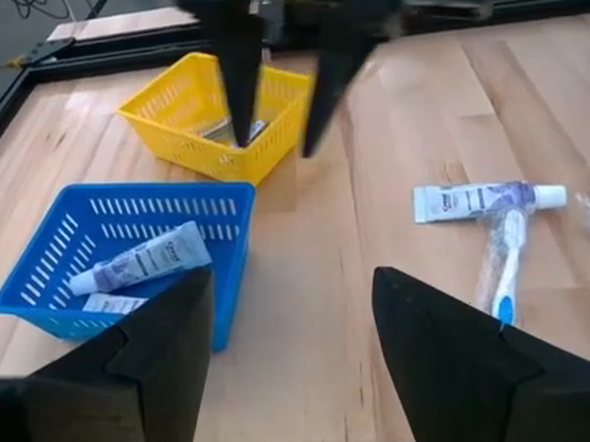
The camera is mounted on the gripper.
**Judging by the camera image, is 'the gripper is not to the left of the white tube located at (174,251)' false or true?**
true

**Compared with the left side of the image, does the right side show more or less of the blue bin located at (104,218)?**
less

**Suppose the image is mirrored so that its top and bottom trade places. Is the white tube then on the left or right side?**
left

